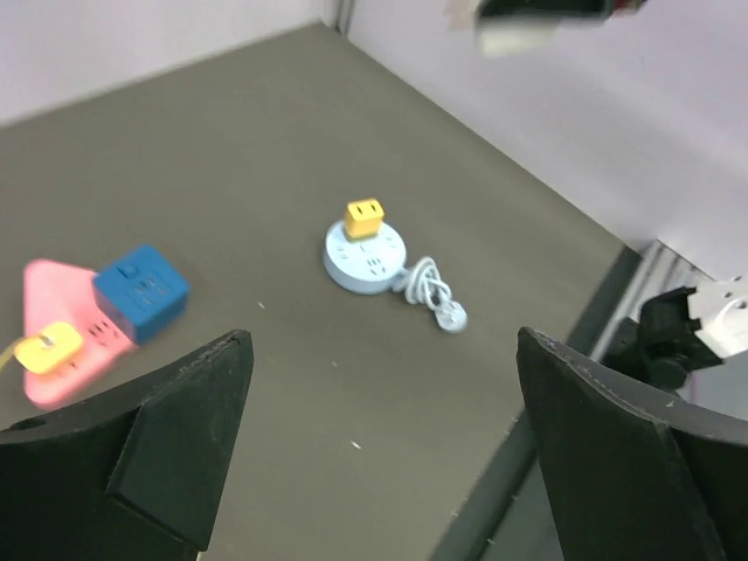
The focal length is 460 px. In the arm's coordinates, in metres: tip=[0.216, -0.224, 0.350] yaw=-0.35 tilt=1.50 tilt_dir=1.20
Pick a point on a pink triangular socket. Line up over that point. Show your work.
Pink triangular socket: at (53, 289)
Going straight down, the gripper lands at: (291, 511)
Error right in the picture ≈ -0.245 m
Error up in the picture ≈ 0.165 m
Picture right, in the arm's axes = (cos(yaw), sin(yaw)) = (cos(-0.35), sin(-0.35)) = (0.939, -0.343)
Picture up, in the arm's axes = (-sin(yaw), cos(yaw)) = (0.343, 0.939)
Move = error right × picture right + error up × picture up = -0.245 × (0.939, -0.343) + 0.165 × (0.343, 0.939) = (-0.173, 0.239) m
Target = tip + move = (0.216, -0.224) + (-0.173, 0.239) = (0.043, 0.015) m
Distance to move = √((-0.173)² + 0.239²) = 0.295 m
Lined up to begin with (within 0.02 m)? 0.295 ≥ 0.02, so no
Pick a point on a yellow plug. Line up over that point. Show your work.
Yellow plug: at (48, 348)
Going straight down, the gripper lands at: (291, 511)
Error right in the picture ≈ -0.213 m
Error up in the picture ≈ 0.094 m
Picture right, in the arm's axes = (cos(yaw), sin(yaw)) = (cos(-0.35), sin(-0.35)) = (0.939, -0.343)
Picture up, in the arm's axes = (-sin(yaw), cos(yaw)) = (0.343, 0.939)
Move = error right × picture right + error up × picture up = -0.213 × (0.939, -0.343) + 0.094 × (0.343, 0.939) = (-0.168, 0.161) m
Target = tip + move = (0.216, -0.224) + (-0.168, 0.161) = (0.048, -0.063) m
Distance to move = √((-0.168)² + 0.161²) = 0.233 m
Lined up to begin with (within 0.02 m)? 0.233 ≥ 0.02, so no
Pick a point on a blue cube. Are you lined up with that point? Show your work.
Blue cube: at (142, 293)
Going straight down, the gripper lands at: (291, 511)
Error right in the picture ≈ -0.157 m
Error up in the picture ≈ 0.149 m
Picture right, in the arm's axes = (cos(yaw), sin(yaw)) = (cos(-0.35), sin(-0.35)) = (0.939, -0.343)
Picture up, in the arm's axes = (-sin(yaw), cos(yaw)) = (0.343, 0.939)
Move = error right × picture right + error up × picture up = -0.157 × (0.939, -0.343) + 0.149 × (0.343, 0.939) = (-0.096, 0.194) m
Target = tip + move = (0.216, -0.224) + (-0.096, 0.194) = (0.120, -0.030) m
Distance to move = √((-0.096)² + 0.194²) = 0.216 m
Lined up (within 0.02 m)? 0.216 ≥ 0.02, so no
